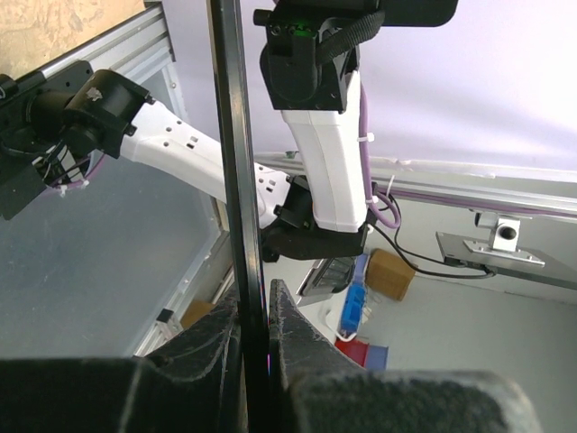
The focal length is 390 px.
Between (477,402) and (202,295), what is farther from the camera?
(202,295)

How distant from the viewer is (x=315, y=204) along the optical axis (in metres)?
0.41

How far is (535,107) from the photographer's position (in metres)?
0.63

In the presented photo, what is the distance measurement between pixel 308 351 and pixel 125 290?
683mm

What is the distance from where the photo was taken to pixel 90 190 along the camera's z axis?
57.4cm

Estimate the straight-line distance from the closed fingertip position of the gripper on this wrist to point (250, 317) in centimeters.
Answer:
4.8

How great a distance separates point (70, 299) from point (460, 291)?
10.295 ft

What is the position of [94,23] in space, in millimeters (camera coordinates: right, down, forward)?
(-274, -271, 540)

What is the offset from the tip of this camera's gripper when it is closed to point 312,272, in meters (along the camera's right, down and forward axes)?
(0.049, 0.068, 0.497)

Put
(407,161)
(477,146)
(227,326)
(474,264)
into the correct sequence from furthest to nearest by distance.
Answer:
(407,161)
(477,146)
(474,264)
(227,326)

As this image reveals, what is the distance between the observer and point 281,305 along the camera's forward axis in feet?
0.36

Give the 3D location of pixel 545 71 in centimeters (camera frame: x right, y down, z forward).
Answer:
(38.9, -21.8, 58.6)

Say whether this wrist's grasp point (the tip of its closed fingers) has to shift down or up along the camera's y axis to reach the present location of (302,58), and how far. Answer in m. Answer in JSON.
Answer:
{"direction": "up", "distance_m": 0.127}

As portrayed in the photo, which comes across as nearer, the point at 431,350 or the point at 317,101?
the point at 317,101

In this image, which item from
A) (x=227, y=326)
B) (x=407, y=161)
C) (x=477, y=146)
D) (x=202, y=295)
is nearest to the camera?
(x=227, y=326)

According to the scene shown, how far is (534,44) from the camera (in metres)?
0.56

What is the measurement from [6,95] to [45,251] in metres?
0.20

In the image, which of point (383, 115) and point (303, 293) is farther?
point (383, 115)

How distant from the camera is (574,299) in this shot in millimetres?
2993

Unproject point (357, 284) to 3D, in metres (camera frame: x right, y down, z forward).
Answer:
(0.528, 0.523, 2.981)

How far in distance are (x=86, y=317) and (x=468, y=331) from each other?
2.90 metres

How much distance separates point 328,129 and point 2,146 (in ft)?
1.22

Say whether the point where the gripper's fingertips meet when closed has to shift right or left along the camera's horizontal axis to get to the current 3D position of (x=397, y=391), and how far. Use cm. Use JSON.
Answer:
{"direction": "right", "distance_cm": 1.9}

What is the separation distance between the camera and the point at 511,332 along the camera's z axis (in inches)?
112.33

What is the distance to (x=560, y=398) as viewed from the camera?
2.49 m

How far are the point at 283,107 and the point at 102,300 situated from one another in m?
0.50

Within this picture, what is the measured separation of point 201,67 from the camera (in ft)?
2.35
